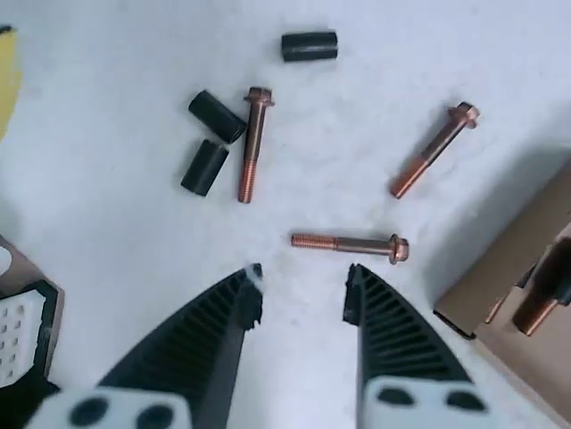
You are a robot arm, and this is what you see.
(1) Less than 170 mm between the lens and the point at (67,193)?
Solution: no
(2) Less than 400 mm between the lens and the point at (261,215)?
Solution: yes
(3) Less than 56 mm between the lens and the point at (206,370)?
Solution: no
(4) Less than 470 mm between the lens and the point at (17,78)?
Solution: yes
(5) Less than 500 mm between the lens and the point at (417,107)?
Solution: yes
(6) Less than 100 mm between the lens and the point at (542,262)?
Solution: no
